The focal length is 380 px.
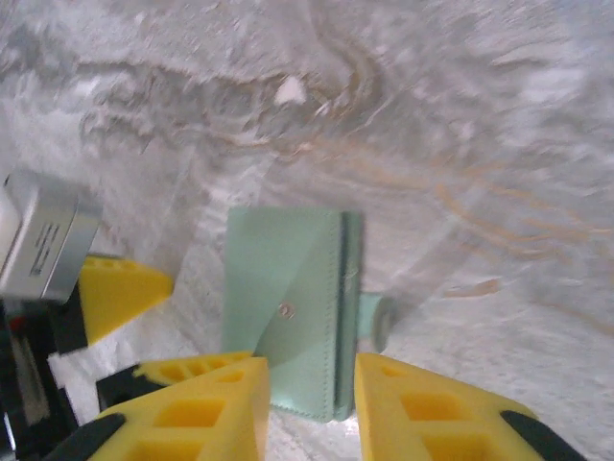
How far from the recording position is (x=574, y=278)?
14.5 cm

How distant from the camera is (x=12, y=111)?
0.41m

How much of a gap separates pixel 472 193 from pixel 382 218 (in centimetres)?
4.3

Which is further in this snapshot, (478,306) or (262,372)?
(478,306)

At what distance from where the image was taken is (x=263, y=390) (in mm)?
85

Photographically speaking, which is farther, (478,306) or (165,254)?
(165,254)

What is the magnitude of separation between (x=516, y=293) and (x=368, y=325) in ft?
0.22

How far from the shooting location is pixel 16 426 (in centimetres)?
13.0

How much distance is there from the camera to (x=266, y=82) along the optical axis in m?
0.23

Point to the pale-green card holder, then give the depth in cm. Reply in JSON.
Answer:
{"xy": [288, 298], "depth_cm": 19.0}

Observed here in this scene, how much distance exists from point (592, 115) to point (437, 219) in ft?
0.23

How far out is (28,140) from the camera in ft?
1.25

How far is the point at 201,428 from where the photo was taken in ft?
0.20

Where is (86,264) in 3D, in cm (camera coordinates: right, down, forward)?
(-13.4, 2.0, 22.5)

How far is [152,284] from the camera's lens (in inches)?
9.71

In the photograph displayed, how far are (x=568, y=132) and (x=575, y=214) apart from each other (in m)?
0.03

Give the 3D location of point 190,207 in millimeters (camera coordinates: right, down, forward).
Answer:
(-80, -16, 255)

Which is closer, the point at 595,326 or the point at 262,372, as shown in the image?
the point at 262,372
